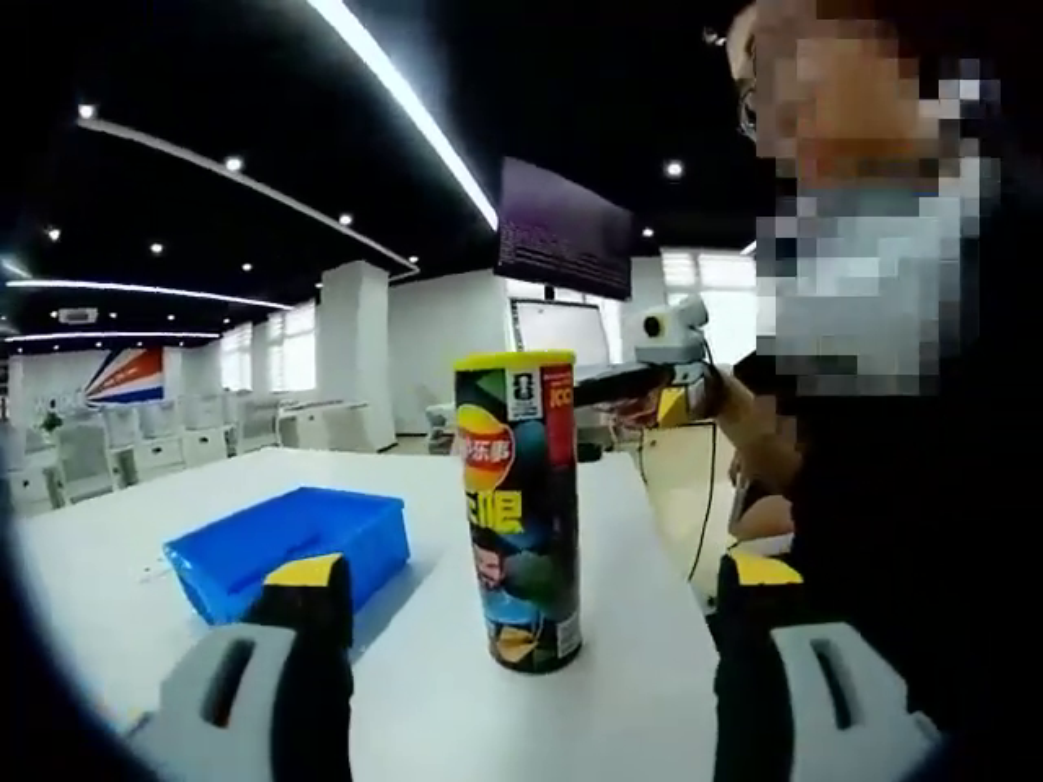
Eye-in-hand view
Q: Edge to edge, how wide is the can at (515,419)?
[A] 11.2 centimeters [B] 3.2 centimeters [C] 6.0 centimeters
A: [C]
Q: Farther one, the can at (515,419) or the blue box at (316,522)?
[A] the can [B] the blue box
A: [B]
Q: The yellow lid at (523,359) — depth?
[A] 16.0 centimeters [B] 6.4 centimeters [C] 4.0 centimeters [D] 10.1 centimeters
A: [A]
